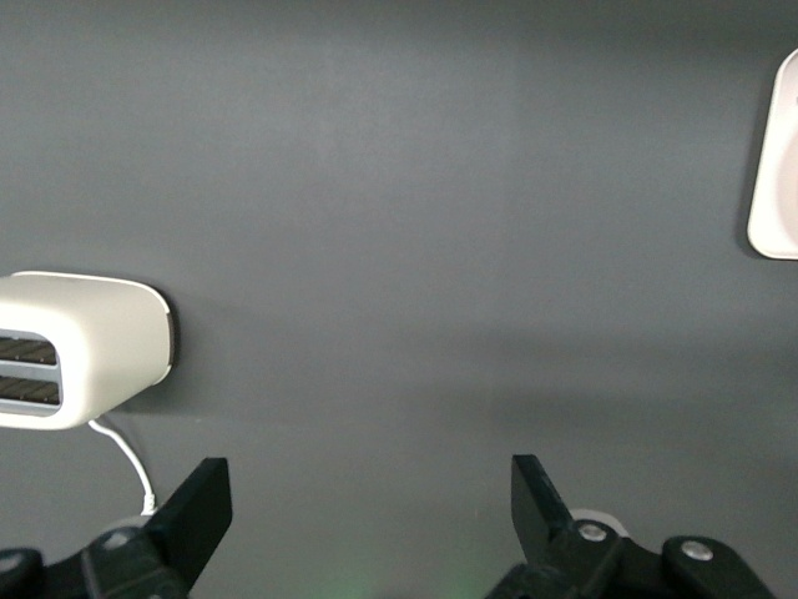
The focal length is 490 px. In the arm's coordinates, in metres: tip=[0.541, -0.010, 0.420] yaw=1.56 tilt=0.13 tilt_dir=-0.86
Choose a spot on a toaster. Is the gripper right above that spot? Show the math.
Toaster: at (89, 343)
Where the gripper would land: (428, 295)
Offset right in the image ~ -0.329 m
Offset up in the image ~ -0.024 m
Image right, in the arm's axes = (cos(yaw), sin(yaw)) = (cos(1.56), sin(1.56)) = (0.011, 1.000)
Image up, in the arm's axes = (-sin(yaw), cos(yaw)) = (-1.000, 0.011)
Move = offset right * image right + offset up * image up = -0.329 * (0.011, 1.000) + (-0.024) * (-1.000, 0.011) = (0.020, -0.329) m
New position = tip + move = (0.541, -0.010) + (0.020, -0.329) = (0.561, -0.339) m
Distance to move = sqrt(0.020**2 + (-0.329)**2) = 0.330 m
Lined up (within 0.02 m)? 0.330 >= 0.02, so no
